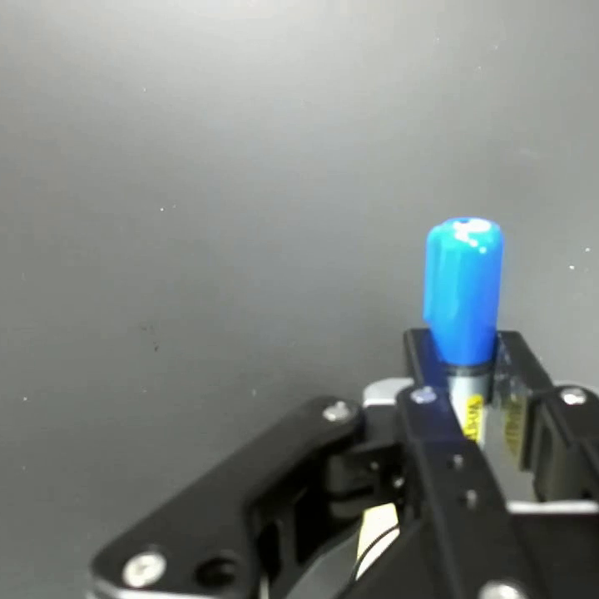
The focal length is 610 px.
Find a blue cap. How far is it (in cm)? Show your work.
Location: (466, 242)
Edge pixels: (424, 289), (499, 294)
Size in pixels = sqrt((499 - 424)^2 + (294 - 289)^2) = 75 px
Actual size: about 2.0 cm
Distance from the camera = focal length * actual size / size in pixels = 610 * 2.0 / 75 = 16.3 cm
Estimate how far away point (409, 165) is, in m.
0.354
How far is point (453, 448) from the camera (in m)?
0.102
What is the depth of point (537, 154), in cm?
34.9
